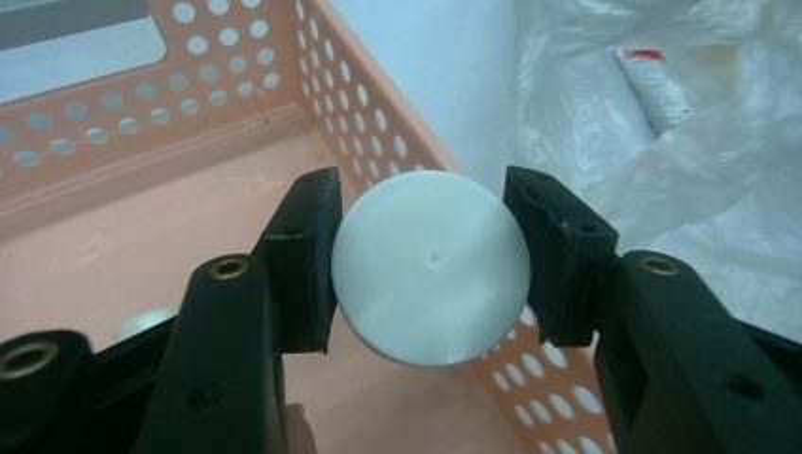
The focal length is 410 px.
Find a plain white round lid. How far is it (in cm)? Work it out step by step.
Position in the image: (430, 258)
Opposite edges: (333, 268), (528, 268)
Size in the image = 528 − 333 = 195 px
True size ≈ 3.9 cm
Depth = focal length × true size / size in the image = 410 × 3.9 / 195 = 8.2 cm
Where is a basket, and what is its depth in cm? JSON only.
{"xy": [157, 154], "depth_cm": 22.0}
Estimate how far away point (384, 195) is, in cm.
8.2
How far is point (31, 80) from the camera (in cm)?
23.8
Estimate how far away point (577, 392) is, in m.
0.122
